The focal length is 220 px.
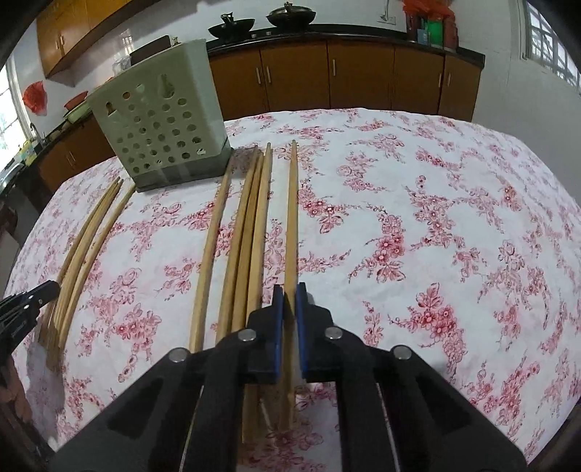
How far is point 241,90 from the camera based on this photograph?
110.1 cm

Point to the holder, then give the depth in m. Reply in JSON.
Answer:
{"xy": [160, 120], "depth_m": 0.165}

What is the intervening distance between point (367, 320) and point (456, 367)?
6.7 cm

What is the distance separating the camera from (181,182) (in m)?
0.225

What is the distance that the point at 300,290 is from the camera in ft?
0.368

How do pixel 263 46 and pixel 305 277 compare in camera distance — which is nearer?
pixel 305 277

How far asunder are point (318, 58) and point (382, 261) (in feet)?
4.324

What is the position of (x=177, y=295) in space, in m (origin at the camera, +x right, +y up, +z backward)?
(-0.078, -0.041, -0.138)

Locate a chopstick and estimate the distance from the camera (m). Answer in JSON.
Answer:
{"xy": [291, 218], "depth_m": 0.170}

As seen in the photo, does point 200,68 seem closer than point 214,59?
Yes

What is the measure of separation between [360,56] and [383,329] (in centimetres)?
141.3

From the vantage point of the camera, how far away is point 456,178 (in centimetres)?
18.8

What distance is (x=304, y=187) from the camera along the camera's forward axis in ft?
0.634

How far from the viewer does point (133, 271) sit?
0.504 feet

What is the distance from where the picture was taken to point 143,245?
0.561 ft

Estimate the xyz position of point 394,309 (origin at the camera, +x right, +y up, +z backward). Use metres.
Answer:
(0.062, -0.043, -0.117)

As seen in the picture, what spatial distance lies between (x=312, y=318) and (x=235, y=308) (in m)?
0.056

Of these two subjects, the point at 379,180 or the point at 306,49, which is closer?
the point at 379,180

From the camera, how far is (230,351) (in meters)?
0.069

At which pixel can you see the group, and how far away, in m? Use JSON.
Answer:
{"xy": [247, 232], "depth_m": 0.162}
